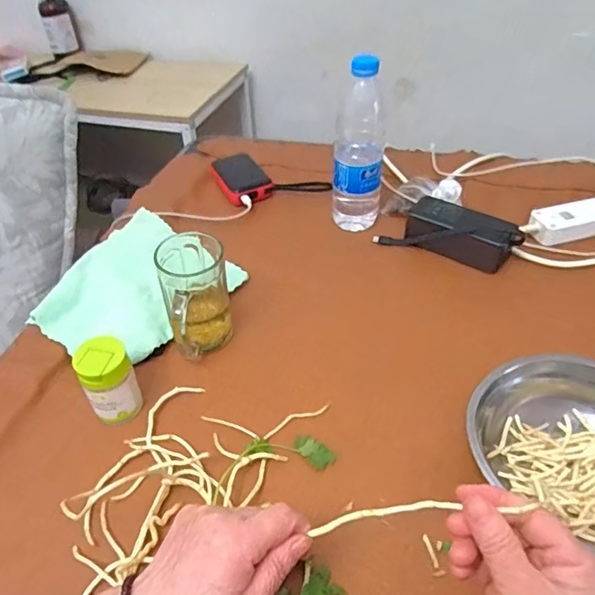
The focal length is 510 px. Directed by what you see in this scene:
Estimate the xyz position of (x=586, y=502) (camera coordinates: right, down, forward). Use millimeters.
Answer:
(235, 168, 432)

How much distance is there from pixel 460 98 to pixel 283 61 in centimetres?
41.1

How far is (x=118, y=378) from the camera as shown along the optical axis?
46.7 centimetres

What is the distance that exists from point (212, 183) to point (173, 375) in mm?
377

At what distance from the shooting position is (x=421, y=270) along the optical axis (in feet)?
2.266

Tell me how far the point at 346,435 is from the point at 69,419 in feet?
0.900

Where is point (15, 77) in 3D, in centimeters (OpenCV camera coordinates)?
(-66.2, -51.7, 117.5)

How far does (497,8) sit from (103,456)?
111.3cm

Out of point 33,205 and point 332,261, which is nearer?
point 332,261

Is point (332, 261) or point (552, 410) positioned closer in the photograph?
point (552, 410)

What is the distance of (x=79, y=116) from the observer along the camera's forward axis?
2.961 ft

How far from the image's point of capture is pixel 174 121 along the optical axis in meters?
1.008

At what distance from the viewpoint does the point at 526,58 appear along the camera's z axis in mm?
1132

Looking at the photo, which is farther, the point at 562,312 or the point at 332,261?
the point at 332,261

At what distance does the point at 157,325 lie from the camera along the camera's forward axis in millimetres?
578

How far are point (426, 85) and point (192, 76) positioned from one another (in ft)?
1.712

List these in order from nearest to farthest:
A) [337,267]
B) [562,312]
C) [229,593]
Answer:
[229,593] < [562,312] < [337,267]

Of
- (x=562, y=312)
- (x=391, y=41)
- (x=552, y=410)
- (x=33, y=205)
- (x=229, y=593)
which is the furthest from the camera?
(x=391, y=41)

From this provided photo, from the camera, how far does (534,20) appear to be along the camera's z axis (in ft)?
3.569

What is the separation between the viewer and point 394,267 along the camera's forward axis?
2.288ft

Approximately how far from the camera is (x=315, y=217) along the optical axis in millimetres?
758

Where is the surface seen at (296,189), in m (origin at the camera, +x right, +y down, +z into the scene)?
(-0.004, -0.168, 0.808)

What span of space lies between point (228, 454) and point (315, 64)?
98.2 centimetres
